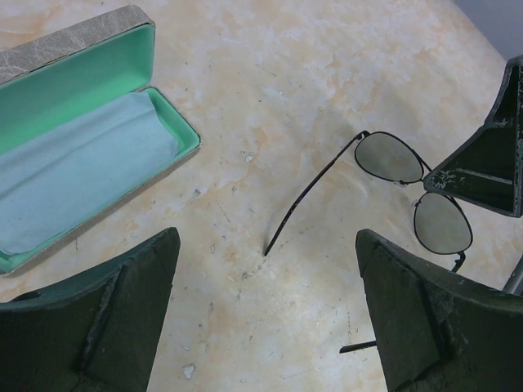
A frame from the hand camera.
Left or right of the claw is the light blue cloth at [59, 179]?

Left

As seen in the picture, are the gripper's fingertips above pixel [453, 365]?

Yes

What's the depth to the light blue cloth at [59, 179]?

22.0cm

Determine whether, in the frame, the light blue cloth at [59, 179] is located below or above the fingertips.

Above

